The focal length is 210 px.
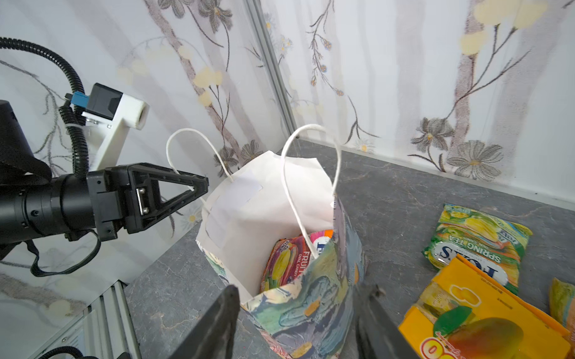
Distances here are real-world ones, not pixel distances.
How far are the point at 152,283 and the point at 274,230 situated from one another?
39.6cm

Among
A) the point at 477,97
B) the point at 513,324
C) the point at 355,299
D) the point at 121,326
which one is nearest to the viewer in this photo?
the point at 355,299

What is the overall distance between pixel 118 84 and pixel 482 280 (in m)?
0.779

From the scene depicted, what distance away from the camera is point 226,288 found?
91 millimetres

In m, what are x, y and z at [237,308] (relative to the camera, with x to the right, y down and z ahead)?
(-0.022, 0.055, 0.098)

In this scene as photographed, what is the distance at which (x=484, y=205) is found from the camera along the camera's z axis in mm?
435

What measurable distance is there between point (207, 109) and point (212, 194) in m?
0.418

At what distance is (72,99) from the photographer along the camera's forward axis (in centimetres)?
22.2

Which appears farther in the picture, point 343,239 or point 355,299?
point 343,239

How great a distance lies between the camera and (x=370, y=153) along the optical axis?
0.685m

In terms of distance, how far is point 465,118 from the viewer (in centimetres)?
45.4

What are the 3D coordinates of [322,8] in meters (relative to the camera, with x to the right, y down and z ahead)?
(0.089, -0.402, 0.525)

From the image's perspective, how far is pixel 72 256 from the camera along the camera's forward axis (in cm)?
53.1

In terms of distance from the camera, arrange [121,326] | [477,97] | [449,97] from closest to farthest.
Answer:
1. [477,97]
2. [449,97]
3. [121,326]

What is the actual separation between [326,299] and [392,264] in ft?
0.870

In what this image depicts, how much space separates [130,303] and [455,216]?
2.530 feet

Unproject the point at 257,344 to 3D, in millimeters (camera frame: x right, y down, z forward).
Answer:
(-54, 282, 396)

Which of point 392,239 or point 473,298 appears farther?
point 392,239

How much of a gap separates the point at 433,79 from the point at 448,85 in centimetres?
3.3

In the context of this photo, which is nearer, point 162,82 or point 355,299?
point 355,299

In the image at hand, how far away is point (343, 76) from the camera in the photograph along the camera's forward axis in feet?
1.966

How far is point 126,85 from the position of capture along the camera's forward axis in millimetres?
510

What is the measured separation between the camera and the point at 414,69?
1.532 ft
